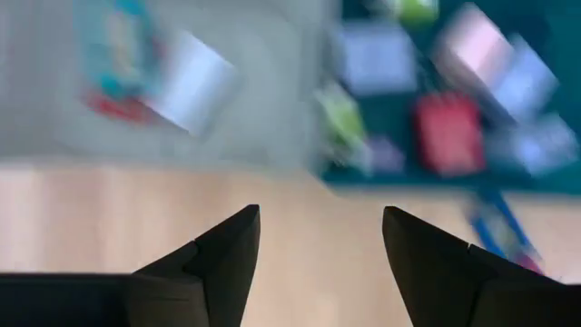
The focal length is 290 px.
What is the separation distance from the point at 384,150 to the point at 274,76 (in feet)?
0.37

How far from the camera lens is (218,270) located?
0.212 ft

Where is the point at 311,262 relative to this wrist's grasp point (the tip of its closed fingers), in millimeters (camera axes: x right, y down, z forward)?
(6, 63, 142)

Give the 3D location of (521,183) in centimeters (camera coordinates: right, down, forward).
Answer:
(22.3, 1.7, 28.4)

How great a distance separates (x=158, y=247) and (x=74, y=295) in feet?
0.71

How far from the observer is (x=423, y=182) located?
0.27m

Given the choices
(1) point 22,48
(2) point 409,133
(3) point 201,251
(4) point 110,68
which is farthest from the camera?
(2) point 409,133

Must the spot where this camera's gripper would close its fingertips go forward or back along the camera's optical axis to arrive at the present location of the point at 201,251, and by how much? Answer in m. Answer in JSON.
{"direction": "back", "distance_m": 0.041}

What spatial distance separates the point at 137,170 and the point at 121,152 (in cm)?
1.8

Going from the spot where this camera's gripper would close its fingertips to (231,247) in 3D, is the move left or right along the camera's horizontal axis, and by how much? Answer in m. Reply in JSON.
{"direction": "left", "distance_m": 0.025}

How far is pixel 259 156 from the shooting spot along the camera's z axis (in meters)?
0.24

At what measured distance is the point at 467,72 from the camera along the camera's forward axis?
0.793 ft

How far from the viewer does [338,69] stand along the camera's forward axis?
0.25 m

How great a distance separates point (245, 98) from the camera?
0.24m

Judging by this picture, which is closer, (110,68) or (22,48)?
(22,48)

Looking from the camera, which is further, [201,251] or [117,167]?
[117,167]

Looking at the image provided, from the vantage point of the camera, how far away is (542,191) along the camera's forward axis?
0.29m

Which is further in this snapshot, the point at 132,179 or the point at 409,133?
the point at 409,133

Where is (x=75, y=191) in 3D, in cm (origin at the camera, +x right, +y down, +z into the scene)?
(-16.5, 1.9, 22.1)

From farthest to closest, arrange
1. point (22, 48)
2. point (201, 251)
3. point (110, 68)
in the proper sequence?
point (110, 68)
point (22, 48)
point (201, 251)

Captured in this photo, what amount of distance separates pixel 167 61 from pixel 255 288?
197 millimetres

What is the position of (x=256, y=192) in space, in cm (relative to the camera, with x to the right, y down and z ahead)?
(-3.0, 2.1, 24.4)

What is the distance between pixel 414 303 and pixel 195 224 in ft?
0.62

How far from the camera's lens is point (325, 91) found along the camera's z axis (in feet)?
0.81

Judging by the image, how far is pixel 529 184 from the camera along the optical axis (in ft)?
0.94

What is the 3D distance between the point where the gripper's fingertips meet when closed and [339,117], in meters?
0.13

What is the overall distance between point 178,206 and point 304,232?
106 millimetres
